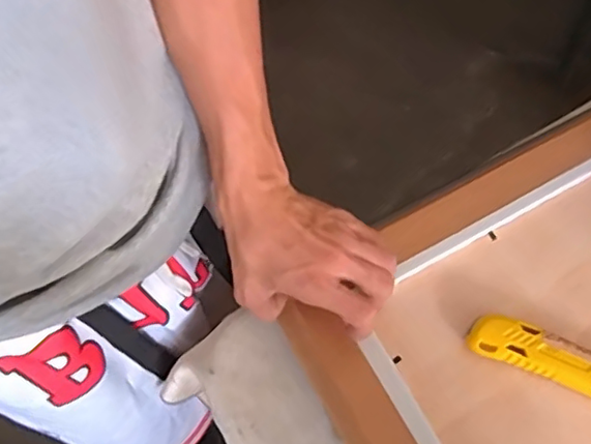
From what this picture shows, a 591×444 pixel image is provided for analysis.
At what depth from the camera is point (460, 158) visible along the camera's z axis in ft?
4.557

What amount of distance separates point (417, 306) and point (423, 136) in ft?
3.344

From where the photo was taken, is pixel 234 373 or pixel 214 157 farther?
pixel 234 373

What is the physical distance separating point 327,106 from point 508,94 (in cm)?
44.7

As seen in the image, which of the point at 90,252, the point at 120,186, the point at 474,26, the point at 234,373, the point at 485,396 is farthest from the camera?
the point at 474,26

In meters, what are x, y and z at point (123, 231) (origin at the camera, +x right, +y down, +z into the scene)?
(-0.110, 0.006, 0.403)

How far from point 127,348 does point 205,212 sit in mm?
145

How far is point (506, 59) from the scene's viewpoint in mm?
1563

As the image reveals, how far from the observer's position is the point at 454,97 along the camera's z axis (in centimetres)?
148.7

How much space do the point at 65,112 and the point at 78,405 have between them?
0.316 m

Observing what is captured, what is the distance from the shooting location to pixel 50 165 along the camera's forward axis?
1.052 feet

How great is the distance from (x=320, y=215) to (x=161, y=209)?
0.356 ft

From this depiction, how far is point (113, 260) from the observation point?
40.3 centimetres

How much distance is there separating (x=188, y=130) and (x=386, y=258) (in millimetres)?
166

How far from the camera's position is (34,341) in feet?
1.479

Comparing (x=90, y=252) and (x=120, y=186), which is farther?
(x=90, y=252)

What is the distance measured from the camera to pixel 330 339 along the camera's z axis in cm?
46.3

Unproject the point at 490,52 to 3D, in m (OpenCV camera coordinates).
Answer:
(0.523, -0.456, 1.596)

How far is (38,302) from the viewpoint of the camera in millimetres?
402

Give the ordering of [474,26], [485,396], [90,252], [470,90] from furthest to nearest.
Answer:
[474,26] → [470,90] → [485,396] → [90,252]

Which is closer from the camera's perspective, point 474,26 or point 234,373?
point 234,373

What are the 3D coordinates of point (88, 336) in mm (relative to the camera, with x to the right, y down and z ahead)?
(-162, 90, 502)

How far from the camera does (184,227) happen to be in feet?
1.534
